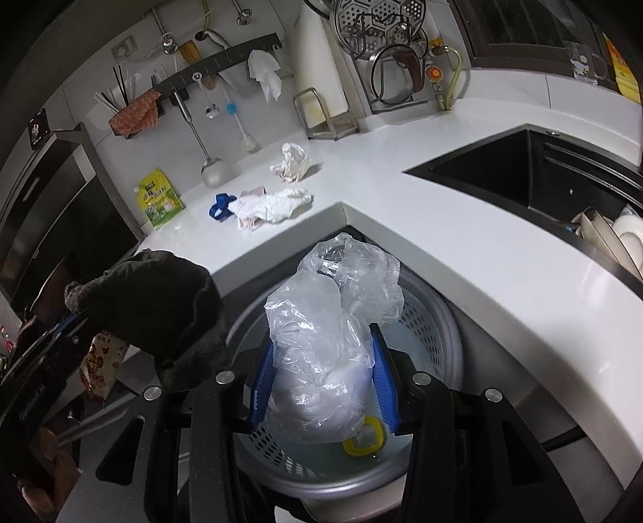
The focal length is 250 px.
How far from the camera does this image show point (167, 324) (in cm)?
15.0

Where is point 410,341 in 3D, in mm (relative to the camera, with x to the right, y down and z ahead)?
(119, 90, 311)

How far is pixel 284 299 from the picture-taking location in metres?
0.112

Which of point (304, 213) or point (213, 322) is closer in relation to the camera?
point (213, 322)

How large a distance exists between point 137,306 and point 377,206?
24.2 centimetres

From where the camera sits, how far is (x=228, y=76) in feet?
1.786

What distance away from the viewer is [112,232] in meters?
0.585

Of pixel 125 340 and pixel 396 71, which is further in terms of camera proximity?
pixel 396 71

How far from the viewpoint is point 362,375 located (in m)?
0.092

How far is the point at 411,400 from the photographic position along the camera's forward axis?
69mm

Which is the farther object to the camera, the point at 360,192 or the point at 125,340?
the point at 360,192

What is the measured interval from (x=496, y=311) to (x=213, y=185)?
0.793 meters

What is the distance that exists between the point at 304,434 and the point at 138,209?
89.7 centimetres

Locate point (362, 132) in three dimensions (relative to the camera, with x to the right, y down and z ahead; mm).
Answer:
(108, -393, 597)

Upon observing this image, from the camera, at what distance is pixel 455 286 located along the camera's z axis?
0.536 ft

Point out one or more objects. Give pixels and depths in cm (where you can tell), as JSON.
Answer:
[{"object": "yellow ring", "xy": [363, 438]}, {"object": "perforated grey bin", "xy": [425, 322], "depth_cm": 24.5}, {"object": "crumpled clear plastic bag", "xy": [333, 314]}]

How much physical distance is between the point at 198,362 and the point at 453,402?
16.5cm

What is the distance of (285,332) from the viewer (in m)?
0.101
